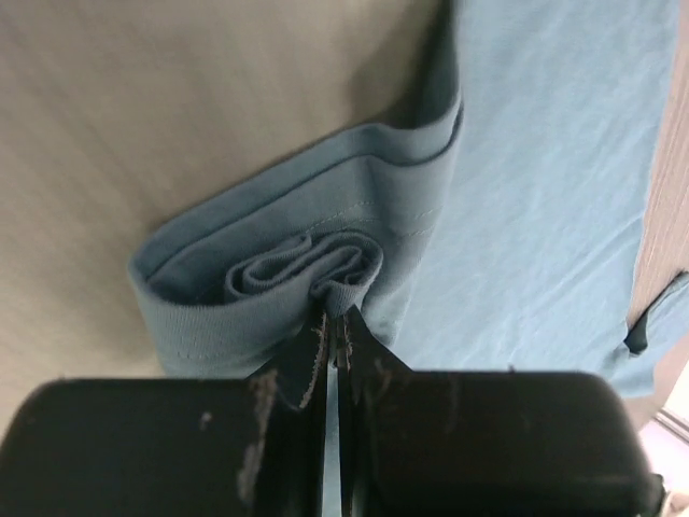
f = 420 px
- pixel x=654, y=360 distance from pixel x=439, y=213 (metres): 0.503
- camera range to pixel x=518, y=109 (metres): 0.159
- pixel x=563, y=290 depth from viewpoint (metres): 0.264
